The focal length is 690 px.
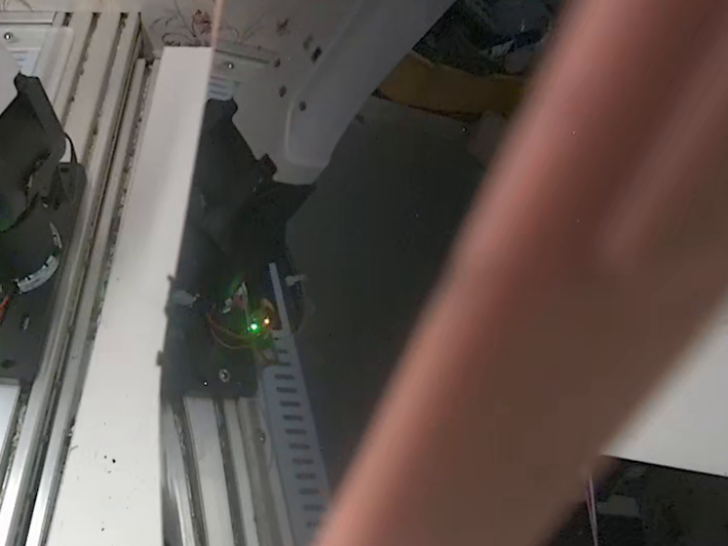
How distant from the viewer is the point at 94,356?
458 mm

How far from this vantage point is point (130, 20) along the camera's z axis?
0.69m

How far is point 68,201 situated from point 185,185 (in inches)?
3.87

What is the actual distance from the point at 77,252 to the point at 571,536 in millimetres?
375

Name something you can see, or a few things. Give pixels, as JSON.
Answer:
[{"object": "glossy screen", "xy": [290, 305]}]

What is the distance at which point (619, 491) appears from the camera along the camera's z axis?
45.5 centimetres

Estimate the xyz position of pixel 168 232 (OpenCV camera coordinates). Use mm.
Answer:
(-155, -30, 534)

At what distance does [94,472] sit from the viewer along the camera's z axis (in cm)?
40.9

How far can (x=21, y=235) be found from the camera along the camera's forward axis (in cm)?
43.4

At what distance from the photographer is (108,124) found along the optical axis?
59.4 centimetres

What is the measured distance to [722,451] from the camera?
49.0 cm

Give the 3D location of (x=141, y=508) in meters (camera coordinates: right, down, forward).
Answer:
(-0.137, 0.137, 0.402)

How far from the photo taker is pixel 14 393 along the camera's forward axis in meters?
0.43
